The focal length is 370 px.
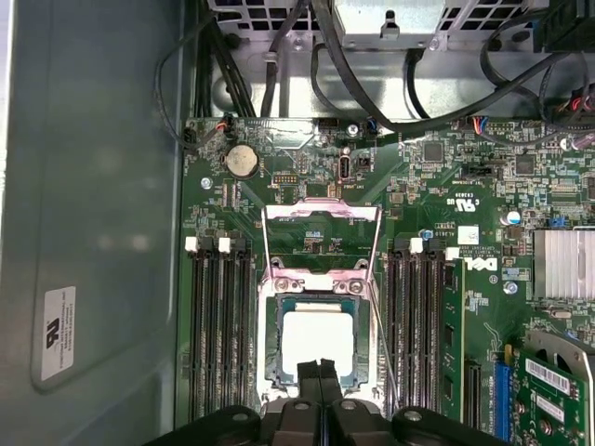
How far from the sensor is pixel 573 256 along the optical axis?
8.67 inches

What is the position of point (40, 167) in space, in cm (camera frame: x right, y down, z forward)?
(-8.0, -1.9, 11.4)

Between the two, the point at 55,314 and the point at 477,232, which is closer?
the point at 55,314

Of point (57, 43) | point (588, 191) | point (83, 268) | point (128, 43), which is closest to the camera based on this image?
point (57, 43)

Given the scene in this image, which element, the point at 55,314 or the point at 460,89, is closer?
the point at 55,314

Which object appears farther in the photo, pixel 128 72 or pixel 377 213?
pixel 377 213

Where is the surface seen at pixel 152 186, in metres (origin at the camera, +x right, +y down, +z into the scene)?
(-0.079, -0.023, 0.204)

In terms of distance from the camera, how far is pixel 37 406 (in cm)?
11.9

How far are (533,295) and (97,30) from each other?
0.889 ft

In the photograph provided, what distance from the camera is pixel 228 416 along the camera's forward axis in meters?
0.103

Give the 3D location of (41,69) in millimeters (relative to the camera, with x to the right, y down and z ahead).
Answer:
(-78, -49, 112)

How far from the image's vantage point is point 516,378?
0.689ft

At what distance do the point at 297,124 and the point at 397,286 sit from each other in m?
0.122

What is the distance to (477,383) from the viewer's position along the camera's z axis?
22.1 centimetres

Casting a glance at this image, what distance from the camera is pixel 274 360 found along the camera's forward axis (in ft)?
0.761

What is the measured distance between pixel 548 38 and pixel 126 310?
25.0 centimetres

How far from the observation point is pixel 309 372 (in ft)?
0.474

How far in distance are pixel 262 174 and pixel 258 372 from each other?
0.126 metres

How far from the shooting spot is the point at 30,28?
0.348 feet

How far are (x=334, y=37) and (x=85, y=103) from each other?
11.1 cm

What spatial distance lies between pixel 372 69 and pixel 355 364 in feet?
0.646

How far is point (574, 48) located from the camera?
0.610 feet

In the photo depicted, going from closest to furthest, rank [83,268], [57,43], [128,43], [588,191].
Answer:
[57,43] < [83,268] < [128,43] < [588,191]
